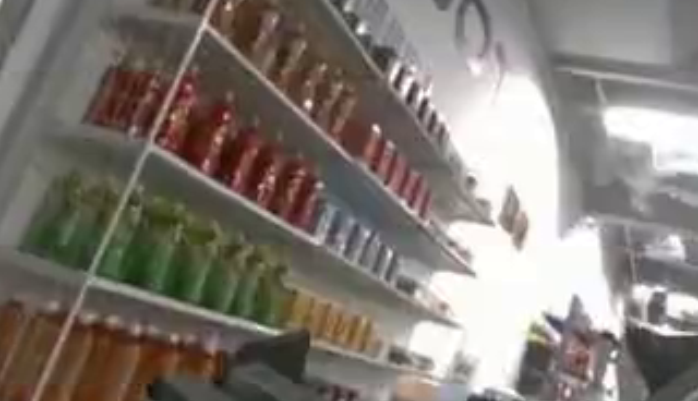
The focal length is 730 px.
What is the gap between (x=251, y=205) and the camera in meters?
2.07

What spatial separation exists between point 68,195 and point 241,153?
46.1 cm

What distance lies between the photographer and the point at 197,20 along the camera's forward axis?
171.8cm

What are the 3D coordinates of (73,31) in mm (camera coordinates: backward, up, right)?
(-1801, 405, -653)

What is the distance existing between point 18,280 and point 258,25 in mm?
851

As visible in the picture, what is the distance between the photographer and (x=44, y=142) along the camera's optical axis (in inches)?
68.53

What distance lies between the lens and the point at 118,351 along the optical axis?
175.4cm

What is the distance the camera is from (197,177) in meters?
1.84

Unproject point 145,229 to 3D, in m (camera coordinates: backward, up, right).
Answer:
(-1.792, -0.068, -0.477)

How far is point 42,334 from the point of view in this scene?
5.434 feet

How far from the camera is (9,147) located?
172.2 cm

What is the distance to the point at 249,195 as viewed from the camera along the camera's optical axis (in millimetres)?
2126

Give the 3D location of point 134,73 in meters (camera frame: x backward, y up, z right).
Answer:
(-1.811, 0.310, -0.513)

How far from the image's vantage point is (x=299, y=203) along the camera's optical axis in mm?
2356
